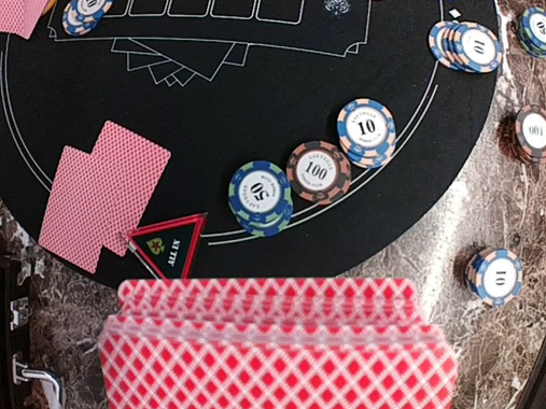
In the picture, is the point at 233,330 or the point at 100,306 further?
the point at 100,306

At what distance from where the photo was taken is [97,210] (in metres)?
0.264

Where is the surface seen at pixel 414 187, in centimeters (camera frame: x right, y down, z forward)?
(9.9, -1.2, 24.6)

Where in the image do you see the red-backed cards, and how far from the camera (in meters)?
(278,395), 0.054 meters

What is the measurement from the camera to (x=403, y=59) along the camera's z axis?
0.245m

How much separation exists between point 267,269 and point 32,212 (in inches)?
8.08

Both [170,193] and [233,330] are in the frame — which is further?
[170,193]

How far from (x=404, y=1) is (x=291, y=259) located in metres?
0.214

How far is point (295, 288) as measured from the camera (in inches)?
2.68

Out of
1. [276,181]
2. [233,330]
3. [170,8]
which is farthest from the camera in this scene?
[170,8]

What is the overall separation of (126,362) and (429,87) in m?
0.258

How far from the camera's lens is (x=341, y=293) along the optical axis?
2.64 inches

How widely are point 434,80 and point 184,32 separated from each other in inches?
7.44

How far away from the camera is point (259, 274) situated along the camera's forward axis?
0.838 ft

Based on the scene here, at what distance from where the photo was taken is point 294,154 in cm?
24.2

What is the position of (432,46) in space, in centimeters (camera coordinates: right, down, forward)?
(11.8, -11.8, 24.1)

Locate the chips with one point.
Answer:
(319, 169)

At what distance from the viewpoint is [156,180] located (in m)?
0.260

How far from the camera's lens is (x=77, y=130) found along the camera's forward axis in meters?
0.265
